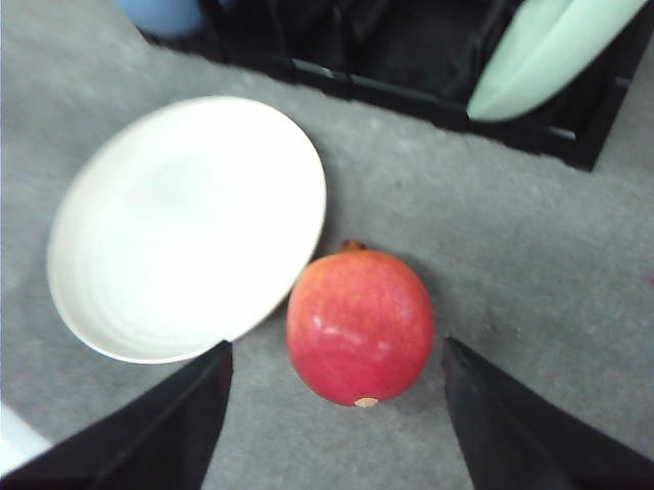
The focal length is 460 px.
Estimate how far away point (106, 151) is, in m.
0.358
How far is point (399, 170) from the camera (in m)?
0.322
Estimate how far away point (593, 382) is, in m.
0.243
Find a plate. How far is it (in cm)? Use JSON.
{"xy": [187, 227], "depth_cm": 34.3}
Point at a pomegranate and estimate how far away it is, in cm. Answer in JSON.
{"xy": [360, 322], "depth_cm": 21.1}
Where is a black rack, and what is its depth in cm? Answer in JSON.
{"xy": [343, 56], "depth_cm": 32.5}
